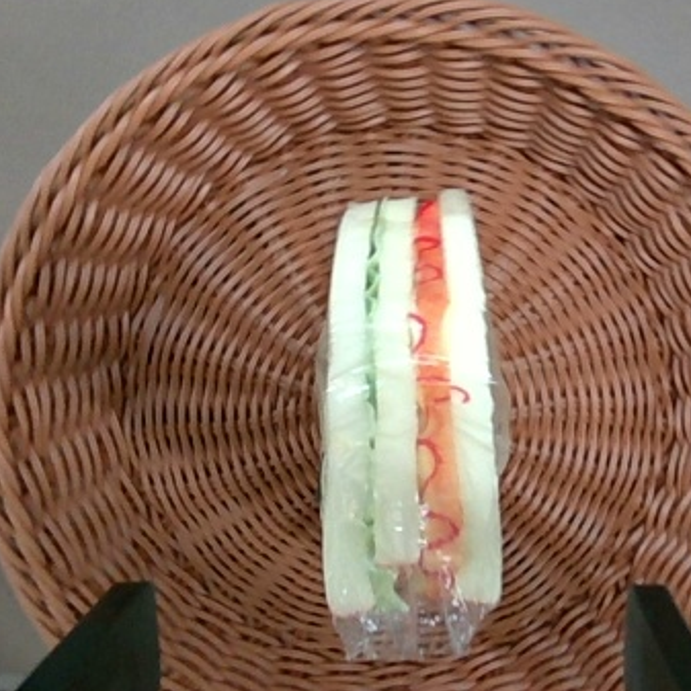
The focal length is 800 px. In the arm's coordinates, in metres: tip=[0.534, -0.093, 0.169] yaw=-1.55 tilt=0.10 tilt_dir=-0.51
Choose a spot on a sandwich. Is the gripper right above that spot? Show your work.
Sandwich: at (413, 435)
Where the gripper would land: (401, 528)
Offset right in the picture ≈ 0.003 m
Offset up in the picture ≈ 0.021 m
Picture right, in the arm's axes = (cos(yaw), sin(yaw)) = (cos(-1.55), sin(-1.55)) = (0.021, -1.000)
Picture up, in the arm's axes = (-sin(yaw), cos(yaw)) = (1.000, 0.021)
Move = offset right × picture right + offset up × picture up = 0.003 × (0.021, -1.000) + 0.021 × (1.000, 0.021) = (0.021, -0.003) m
Goal = tip + move = (0.534, -0.093) + (0.021, -0.003) = (0.555, -0.096) m
Length of the move = √(0.021² + (-0.003)²) = 0.021 m
Lined up (within 0.02 m)? 0.021 ≥ 0.02, so no
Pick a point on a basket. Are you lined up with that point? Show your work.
Basket: at (105, 271)
Where the gripper would land: (401, 528)
Offset right in the picture ≈ -0.108 m
Offset up in the picture ≈ 0.070 m
Picture right, in the arm's axes = (cos(yaw), sin(yaw)) = (cos(-1.55), sin(-1.55)) = (0.021, -1.000)
Picture up, in the arm's axes = (-sin(yaw), cos(yaw)) = (1.000, 0.021)
Move = offset right × picture right + offset up × picture up = -0.108 × (0.021, -1.000) + 0.070 × (1.000, 0.021) = (0.068, 0.109) m
Goal = tip + move = (0.534, -0.093) + (0.068, 0.109) = (0.602, 0.016) m
Length of the move = √(0.068² + 0.109²) = 0.128 m
Lined up (within 0.02 m)? 0.128 ≥ 0.02, so no
